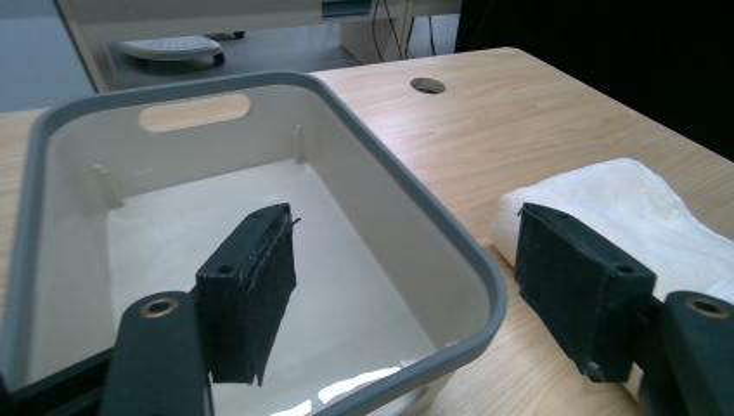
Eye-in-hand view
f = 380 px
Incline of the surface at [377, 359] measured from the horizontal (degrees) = 1
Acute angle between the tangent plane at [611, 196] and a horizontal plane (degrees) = 21
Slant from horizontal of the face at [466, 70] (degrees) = 0
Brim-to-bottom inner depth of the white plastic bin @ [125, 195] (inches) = 3.4
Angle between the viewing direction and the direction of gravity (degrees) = 47
